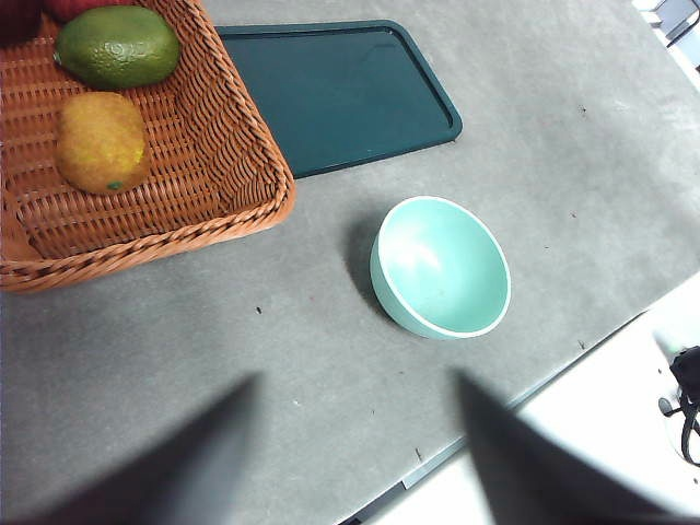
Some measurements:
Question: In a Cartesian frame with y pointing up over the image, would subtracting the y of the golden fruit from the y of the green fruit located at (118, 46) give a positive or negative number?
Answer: positive

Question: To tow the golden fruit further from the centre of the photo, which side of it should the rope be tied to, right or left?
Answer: left

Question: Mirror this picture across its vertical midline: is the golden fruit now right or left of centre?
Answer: right

